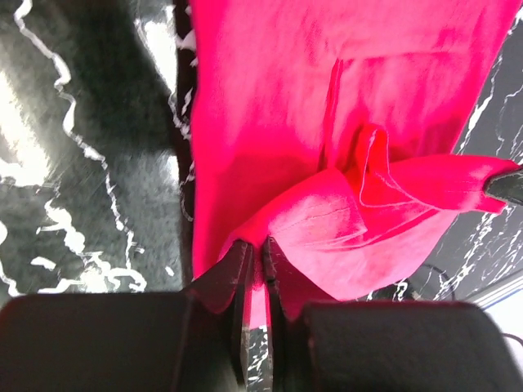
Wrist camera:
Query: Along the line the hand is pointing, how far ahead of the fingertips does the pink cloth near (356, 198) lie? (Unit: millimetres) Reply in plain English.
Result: Measured along the approach axis, the fingertips are short of the pink cloth near (356, 198) by 46 millimetres.
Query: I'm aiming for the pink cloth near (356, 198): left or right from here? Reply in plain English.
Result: Horizontally, the pink cloth near (356, 198) is offset from the gripper to the right.
